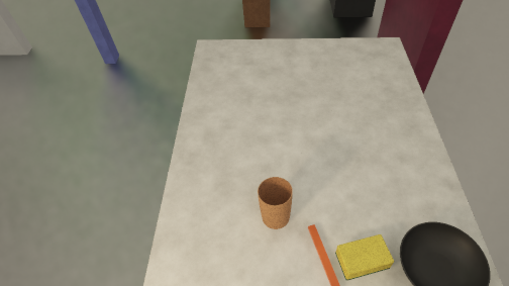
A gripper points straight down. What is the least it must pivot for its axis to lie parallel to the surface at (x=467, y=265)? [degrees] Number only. 54
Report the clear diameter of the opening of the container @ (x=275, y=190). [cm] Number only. 7.4
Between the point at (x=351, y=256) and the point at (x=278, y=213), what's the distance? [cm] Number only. 18.4
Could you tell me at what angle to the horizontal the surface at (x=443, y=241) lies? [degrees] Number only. 38
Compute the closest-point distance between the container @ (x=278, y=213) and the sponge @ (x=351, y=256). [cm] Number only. 13.0
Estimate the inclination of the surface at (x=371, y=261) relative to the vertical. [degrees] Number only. 89
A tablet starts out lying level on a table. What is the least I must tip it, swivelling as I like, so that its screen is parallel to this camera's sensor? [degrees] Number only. 42
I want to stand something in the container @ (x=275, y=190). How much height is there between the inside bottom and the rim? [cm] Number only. 11.0
